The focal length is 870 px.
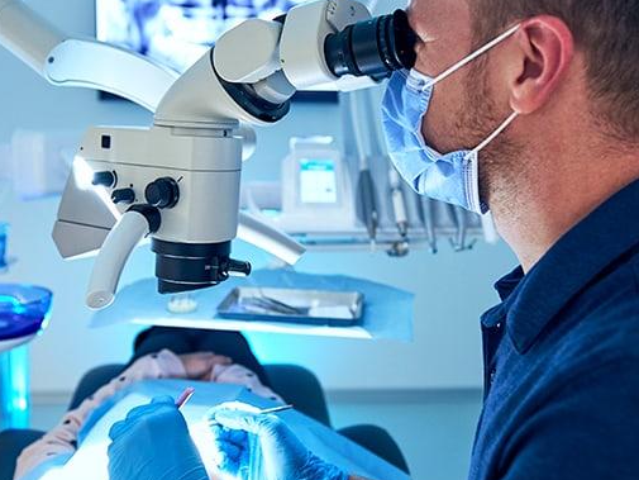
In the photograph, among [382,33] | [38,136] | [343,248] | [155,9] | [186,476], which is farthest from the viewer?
[155,9]

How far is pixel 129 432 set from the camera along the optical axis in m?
1.08

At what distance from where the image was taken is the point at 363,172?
211 centimetres

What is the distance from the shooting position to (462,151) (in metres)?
0.94

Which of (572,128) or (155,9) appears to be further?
(155,9)

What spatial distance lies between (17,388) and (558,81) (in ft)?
4.97

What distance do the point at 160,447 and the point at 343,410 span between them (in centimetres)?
292

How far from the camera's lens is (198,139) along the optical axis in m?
0.89

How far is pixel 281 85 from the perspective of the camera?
34.7 inches

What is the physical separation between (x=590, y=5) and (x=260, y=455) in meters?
0.83

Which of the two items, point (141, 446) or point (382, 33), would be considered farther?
point (141, 446)

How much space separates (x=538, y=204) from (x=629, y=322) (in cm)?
23

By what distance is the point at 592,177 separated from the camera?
893 millimetres

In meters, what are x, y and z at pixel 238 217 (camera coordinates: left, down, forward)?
(0.10, -0.03, 1.02)

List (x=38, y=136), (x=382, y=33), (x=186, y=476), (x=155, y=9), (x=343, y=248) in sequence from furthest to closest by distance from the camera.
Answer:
(x=155, y=9)
(x=343, y=248)
(x=38, y=136)
(x=186, y=476)
(x=382, y=33)

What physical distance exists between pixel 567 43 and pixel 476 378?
10.9 feet

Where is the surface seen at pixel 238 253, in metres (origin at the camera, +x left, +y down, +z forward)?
(0.32, 0.05, 3.38)

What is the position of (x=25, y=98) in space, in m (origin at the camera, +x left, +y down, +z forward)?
(1.24, -0.60, 3.57)

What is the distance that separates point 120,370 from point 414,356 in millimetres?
1999

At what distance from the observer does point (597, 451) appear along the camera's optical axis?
2.14ft

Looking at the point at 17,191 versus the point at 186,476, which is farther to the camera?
the point at 17,191

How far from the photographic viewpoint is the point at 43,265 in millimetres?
3635

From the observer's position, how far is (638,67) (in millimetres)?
869
